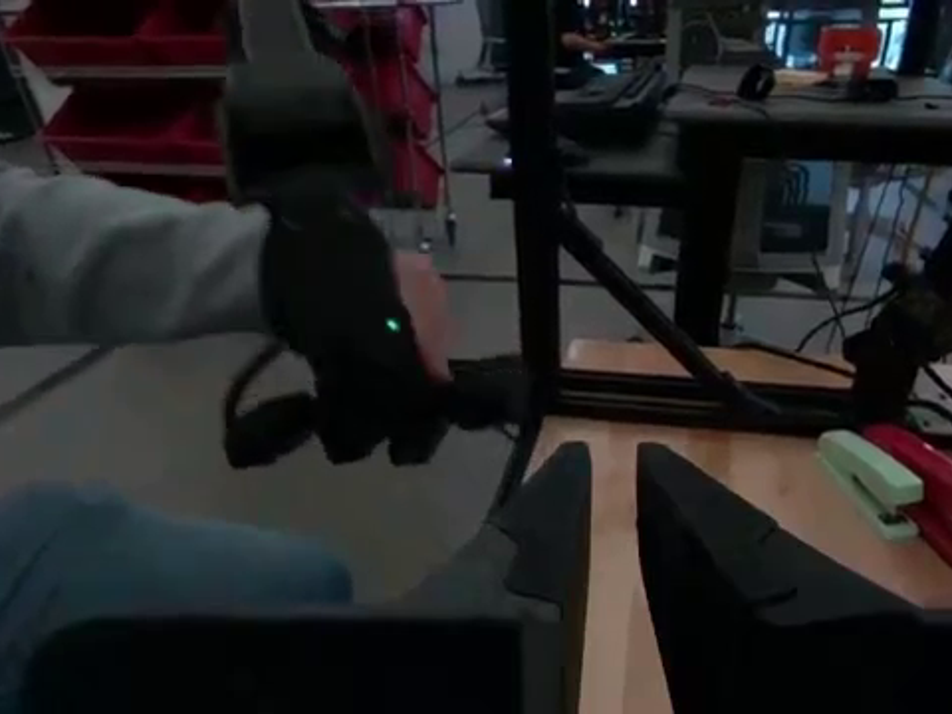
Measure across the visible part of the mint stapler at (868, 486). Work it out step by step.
True size ≈ 5.2 cm
Endpoints: (854, 501), (894, 460)
Apparent size = √((894 − 854)² + (501 − 460)²) = 57 px
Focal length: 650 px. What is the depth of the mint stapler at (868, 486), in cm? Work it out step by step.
Depth = focal length × true size / apparent size = 650 × 5.2 / 57 = 59.3 cm
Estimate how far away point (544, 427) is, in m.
0.710
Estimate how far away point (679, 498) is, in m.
0.082
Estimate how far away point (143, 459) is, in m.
1.830
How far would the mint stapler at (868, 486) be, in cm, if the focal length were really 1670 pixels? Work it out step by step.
Depth = focal length × true size / apparent size = 1670 × 5.2 / 57 = 152.4 cm
